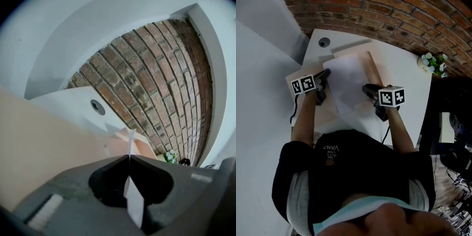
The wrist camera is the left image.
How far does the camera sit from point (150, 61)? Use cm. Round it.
23cm
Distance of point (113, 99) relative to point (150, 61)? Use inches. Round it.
9in
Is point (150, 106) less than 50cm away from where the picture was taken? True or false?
true
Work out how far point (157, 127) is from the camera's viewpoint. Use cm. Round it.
38cm
